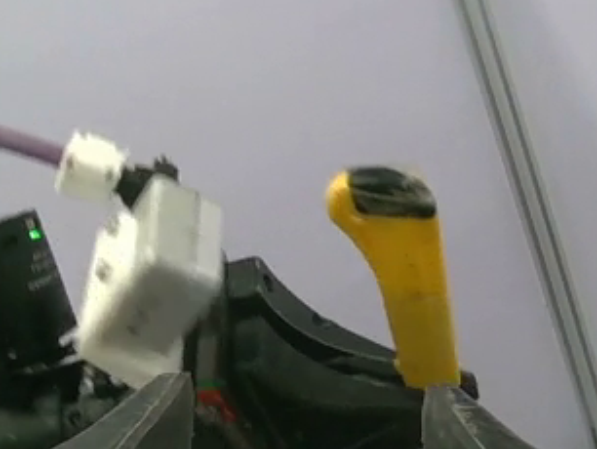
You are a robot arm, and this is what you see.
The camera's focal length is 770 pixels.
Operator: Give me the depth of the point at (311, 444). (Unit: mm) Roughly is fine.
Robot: 283
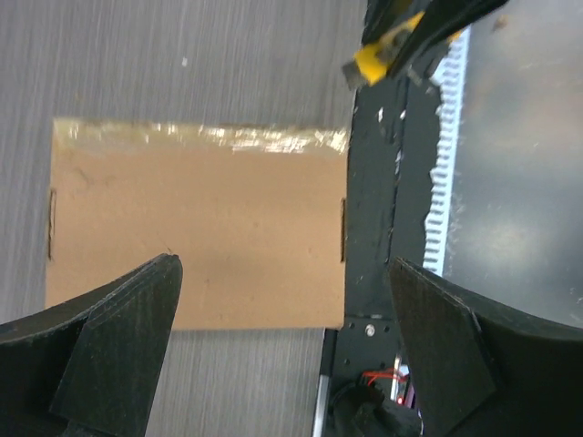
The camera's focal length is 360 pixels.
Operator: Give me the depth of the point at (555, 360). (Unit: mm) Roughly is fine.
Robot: 57
